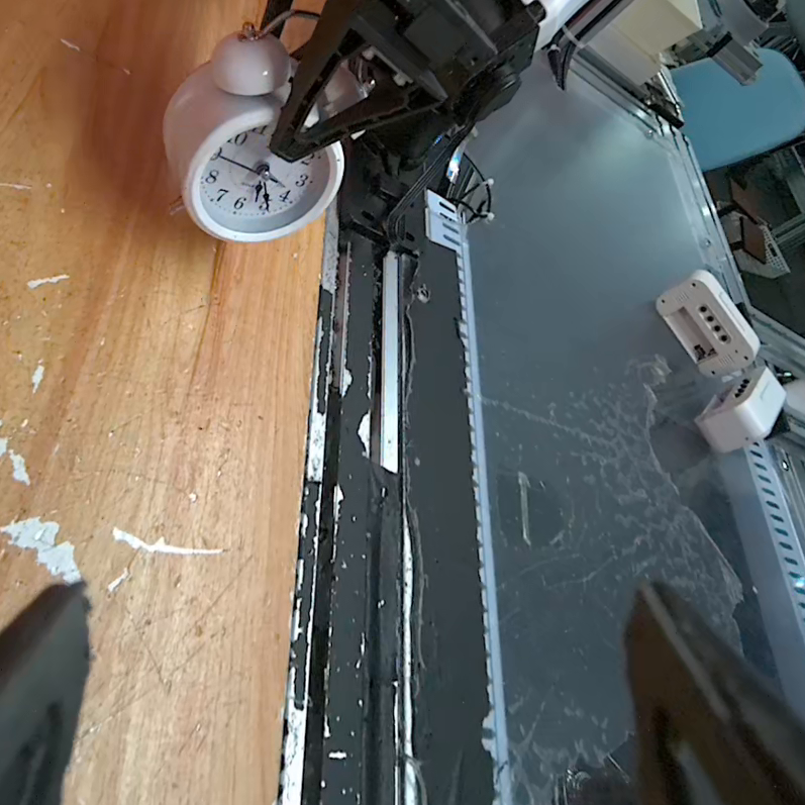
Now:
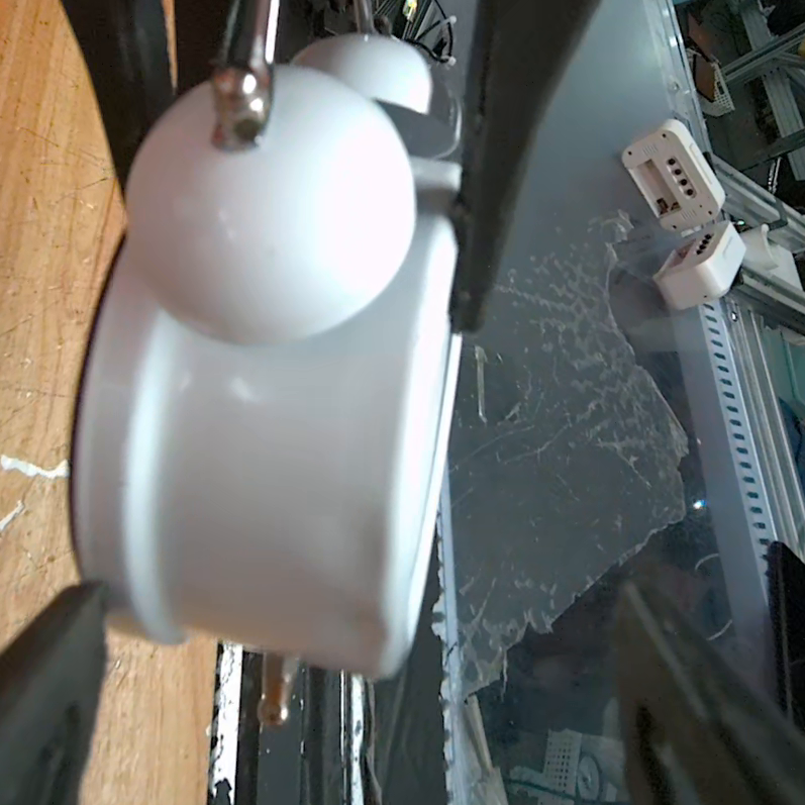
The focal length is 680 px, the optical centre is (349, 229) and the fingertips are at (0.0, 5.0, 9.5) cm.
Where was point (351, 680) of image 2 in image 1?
[405, 781]
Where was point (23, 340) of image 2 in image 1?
[135, 433]
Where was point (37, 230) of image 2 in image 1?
[149, 345]
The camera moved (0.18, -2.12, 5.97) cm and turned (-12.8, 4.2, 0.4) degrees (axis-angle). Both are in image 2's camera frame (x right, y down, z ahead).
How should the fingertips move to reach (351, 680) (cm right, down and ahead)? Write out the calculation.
Match in image 1: (405, 781)
Lens distortion: small
Corrected for the turn = (405, 781) rotated by (12.8, -4.2, -0.4) degrees = (354, 563)
Disparity in y = 563 − 680 = -117 px
Pixels from centre = 563 − 229 = 334 px
Depth = (focal length × move down − pixels from centre × move ahead) / disparity = (680 × (-2.12) − 334 × 5.97) / (-117) = (-1441.6 − 1993.98) / (-117) = -3435.58 / (-117) = 29.4 cm
Right of the camera ≈ 0.1 cm
Down from the camera ≈ 18.3 cm
Offset = (right, down, depth) − fingertips = (0.1, 18.3, 29.4) − (0.0, 5.0, 9.5) = (0.1, 13.3, 19.9) cm
Is that point where the fingertips would close? no
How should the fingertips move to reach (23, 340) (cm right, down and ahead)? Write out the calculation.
Match in image 1: (135, 433)
Lens distortion: small
Corrected for the turn = (135, 433) rotated by (12.8, -4.2, -0.4) degrees = (90, 280)
Disparity in x = 90 − 23 = 67 px
Pixels from centre = 90 − 349 = -259 px
Depth = (focal length × move right − pixels from centre × move ahead) / disparity = (680 × 0.18 − (-259) × 5.97) / 67 = (122.4 − (-1546.23)) / 67 = 1668.63 / 67 = 24.9 cm
Right of the camera ≈ -12.0 cm
Down from the camera ≈ 3.8 cm
Offset = (right, down, depth) − fingertips = (-12.0, 3.8, 24.9) − (0.0, 5.0, 9.5) = (-12.0, -1.2, 15.4) cm
Is that point where the fingertips would close? no
